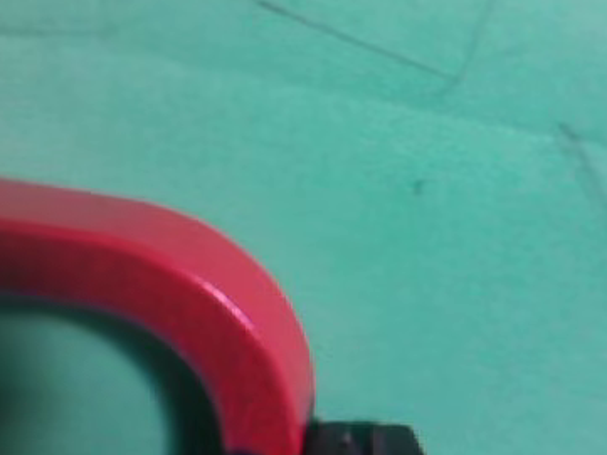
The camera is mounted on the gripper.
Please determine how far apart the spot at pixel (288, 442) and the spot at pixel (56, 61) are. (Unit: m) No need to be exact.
0.06 metres.
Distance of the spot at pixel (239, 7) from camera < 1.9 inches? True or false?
False.
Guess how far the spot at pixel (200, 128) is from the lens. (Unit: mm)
118 millimetres.
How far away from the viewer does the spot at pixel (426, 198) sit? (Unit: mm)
116 millimetres.
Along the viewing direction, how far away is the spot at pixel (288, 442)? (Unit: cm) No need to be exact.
11 centimetres.
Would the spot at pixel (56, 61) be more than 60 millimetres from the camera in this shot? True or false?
True.
